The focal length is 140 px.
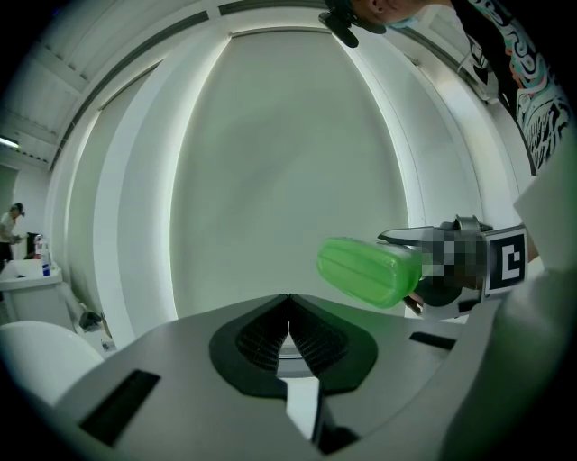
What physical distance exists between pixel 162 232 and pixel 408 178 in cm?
88.9

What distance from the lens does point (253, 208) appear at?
1.264 feet

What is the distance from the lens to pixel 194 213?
1.274 feet

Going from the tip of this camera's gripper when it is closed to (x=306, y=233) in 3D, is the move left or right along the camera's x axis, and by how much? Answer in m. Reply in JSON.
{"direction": "right", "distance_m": 0.043}

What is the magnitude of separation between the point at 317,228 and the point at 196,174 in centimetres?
43.7

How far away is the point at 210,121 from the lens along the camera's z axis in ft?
1.291

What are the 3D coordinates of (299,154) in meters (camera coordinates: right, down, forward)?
(0.033, -0.228, 0.385)

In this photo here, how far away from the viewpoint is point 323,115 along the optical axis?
0.387 m

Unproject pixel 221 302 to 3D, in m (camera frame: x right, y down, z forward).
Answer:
(-0.217, 0.240, 0.380)

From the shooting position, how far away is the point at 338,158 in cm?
38.3

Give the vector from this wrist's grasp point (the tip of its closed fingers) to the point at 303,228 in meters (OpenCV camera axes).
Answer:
(0.033, -0.055, 0.272)

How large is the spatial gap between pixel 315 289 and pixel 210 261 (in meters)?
0.331

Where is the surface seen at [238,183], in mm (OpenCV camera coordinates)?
(-153, -139, 387)

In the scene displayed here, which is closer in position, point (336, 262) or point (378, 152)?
point (336, 262)

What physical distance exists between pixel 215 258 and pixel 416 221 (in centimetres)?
66.0

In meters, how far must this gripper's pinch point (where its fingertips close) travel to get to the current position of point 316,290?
0.307

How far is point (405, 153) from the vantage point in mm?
357

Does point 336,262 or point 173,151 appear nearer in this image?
point 336,262

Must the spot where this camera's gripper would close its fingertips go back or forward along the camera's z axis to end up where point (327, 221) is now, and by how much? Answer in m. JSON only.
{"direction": "forward", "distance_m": 0.271}

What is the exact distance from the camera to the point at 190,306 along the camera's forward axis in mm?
378

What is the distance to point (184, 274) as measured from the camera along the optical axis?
383 millimetres

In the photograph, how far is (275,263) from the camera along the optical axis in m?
0.382

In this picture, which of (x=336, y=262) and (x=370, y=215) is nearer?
(x=336, y=262)

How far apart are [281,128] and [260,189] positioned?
8.85 inches

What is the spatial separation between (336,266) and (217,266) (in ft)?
1.262
